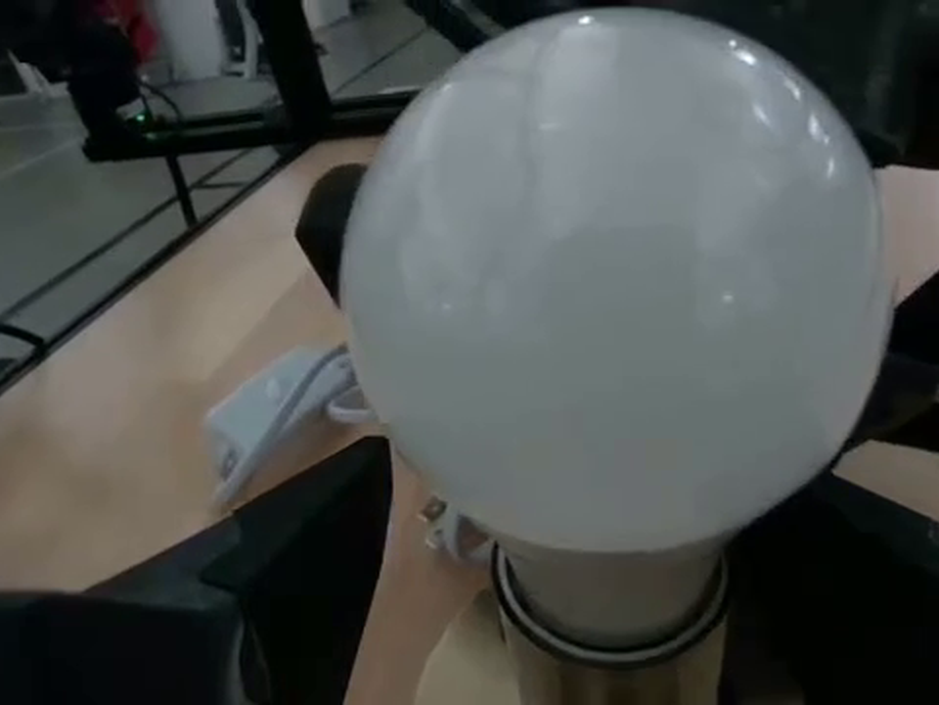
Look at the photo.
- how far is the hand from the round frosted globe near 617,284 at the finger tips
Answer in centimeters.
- 6.0 cm
